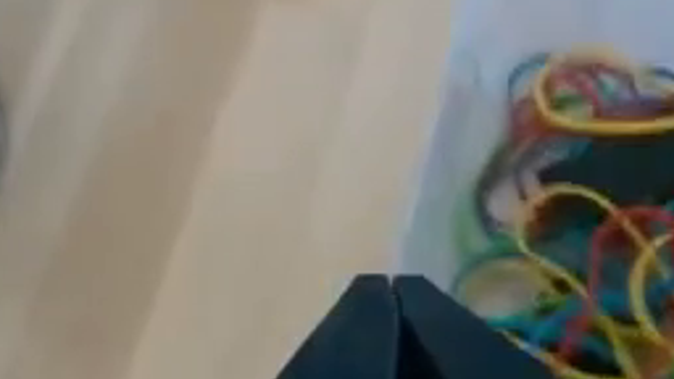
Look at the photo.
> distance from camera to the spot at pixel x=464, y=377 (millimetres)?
About 78 millimeters from the camera.
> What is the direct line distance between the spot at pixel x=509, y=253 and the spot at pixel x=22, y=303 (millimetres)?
Close to 186 millimeters.
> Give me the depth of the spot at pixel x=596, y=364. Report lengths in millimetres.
Somewhere near 257 millimeters.
